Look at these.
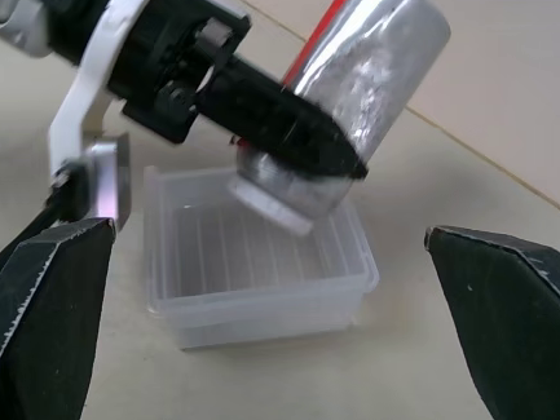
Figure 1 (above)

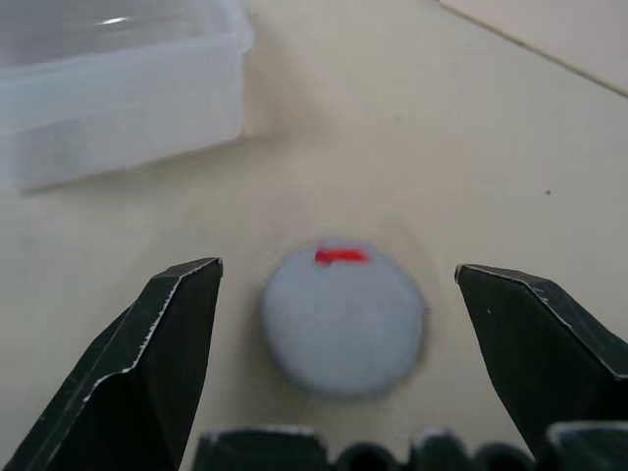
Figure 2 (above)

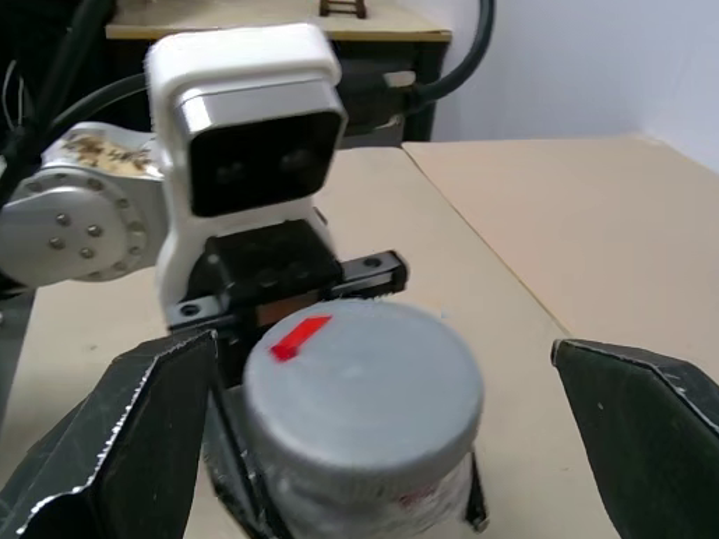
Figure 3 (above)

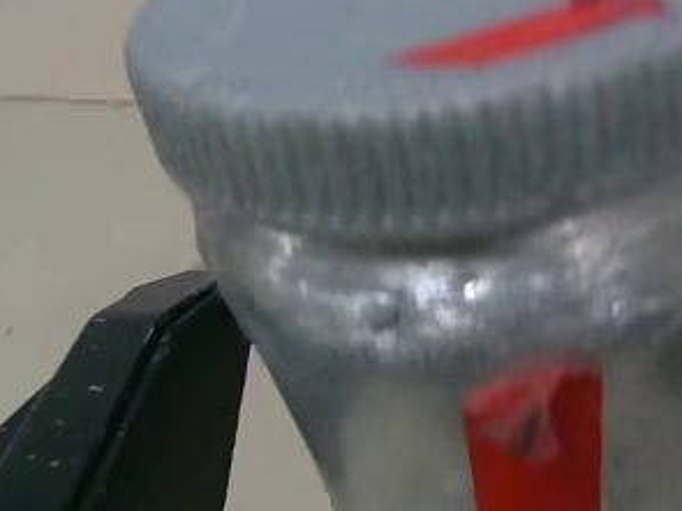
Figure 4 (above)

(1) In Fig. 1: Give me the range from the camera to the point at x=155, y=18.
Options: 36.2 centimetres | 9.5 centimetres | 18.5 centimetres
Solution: 18.5 centimetres
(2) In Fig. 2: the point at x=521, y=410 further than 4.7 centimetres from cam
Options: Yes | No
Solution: Yes
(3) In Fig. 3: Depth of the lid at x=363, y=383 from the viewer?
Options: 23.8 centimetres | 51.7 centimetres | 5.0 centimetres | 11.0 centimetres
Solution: 11.0 centimetres
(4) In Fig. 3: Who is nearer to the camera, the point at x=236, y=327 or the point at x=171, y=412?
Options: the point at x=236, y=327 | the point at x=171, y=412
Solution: the point at x=171, y=412
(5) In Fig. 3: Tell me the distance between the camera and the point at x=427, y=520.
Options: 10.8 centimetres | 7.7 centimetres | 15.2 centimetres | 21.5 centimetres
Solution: 10.8 centimetres
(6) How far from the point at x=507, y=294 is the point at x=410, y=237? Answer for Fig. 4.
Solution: 0.8 centimetres
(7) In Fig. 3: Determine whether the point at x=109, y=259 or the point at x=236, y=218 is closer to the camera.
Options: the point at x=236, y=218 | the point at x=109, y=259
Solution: the point at x=236, y=218
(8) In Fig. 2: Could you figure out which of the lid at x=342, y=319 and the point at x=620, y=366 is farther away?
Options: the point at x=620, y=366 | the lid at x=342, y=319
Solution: the lid at x=342, y=319
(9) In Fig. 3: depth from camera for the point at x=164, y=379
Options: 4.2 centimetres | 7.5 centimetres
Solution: 7.5 centimetres
